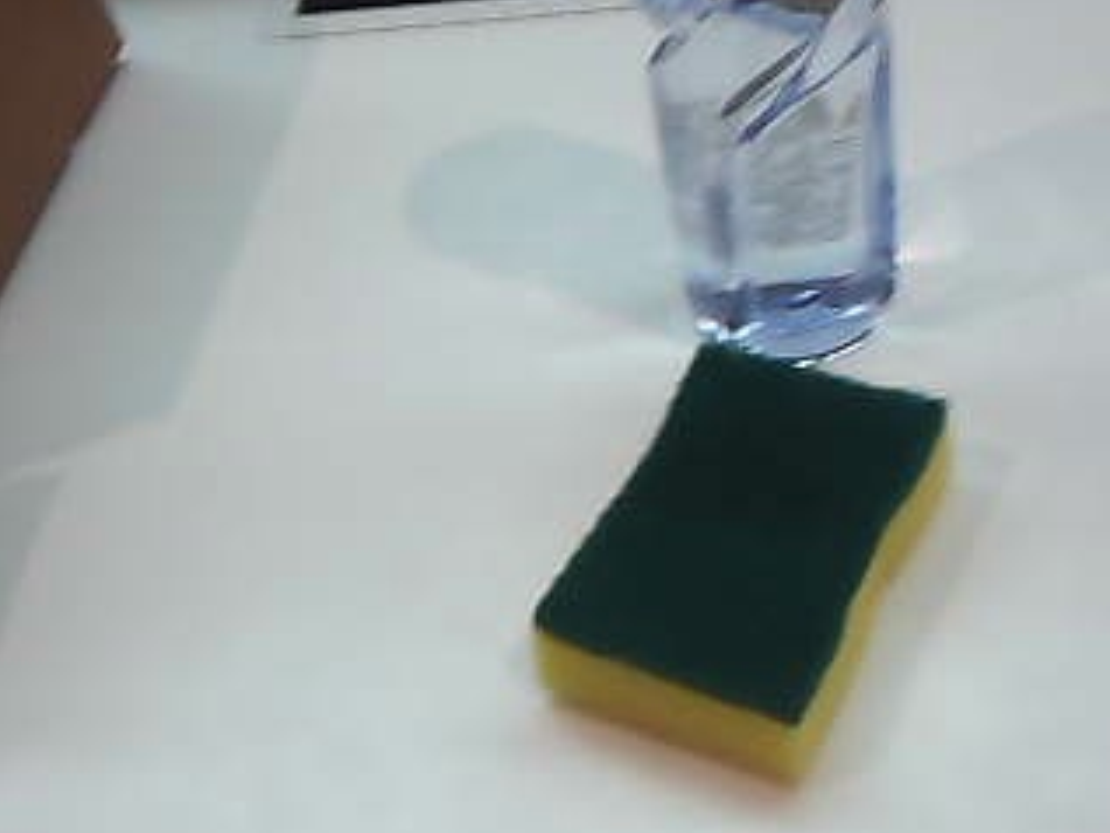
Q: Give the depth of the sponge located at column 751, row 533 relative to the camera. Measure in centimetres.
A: 38.7 cm
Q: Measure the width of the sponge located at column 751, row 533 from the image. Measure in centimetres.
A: 7.0 cm
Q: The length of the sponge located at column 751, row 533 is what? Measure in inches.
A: 4.2 in
